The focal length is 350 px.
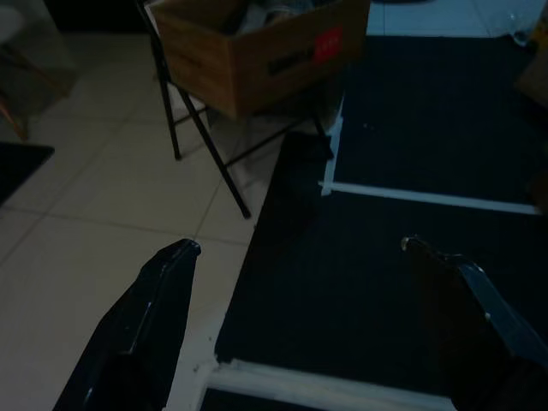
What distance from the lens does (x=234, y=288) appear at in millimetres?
913

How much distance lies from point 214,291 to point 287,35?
0.636 m

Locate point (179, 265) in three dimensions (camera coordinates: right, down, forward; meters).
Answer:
(-0.025, 0.016, 0.091)

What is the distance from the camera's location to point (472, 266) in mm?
80

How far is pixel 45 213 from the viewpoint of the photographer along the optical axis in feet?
3.724

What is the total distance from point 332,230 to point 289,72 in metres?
0.455

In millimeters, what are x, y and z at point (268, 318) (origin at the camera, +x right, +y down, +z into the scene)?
(-21, 274, 852)

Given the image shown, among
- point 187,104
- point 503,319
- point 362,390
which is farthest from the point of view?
point 187,104

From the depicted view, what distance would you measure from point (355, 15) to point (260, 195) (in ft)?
1.869

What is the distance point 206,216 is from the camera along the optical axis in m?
1.086

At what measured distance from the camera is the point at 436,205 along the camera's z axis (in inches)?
41.77

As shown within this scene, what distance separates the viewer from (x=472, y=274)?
0.078 metres

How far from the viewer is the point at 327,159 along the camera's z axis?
123.0 cm

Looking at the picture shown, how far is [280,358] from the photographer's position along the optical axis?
0.787 metres

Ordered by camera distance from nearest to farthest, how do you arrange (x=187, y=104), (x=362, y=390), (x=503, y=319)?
1. (x=503, y=319)
2. (x=362, y=390)
3. (x=187, y=104)

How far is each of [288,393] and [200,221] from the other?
21.60 inches

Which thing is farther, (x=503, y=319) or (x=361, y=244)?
(x=361, y=244)

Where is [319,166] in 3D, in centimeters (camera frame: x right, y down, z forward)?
(14.8, -13.5, 121.0)

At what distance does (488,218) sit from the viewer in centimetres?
101.7

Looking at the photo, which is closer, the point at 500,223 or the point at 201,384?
the point at 201,384

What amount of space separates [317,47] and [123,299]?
0.842 meters

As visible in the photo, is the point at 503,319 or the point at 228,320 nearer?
the point at 503,319

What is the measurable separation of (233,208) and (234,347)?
17.12 inches
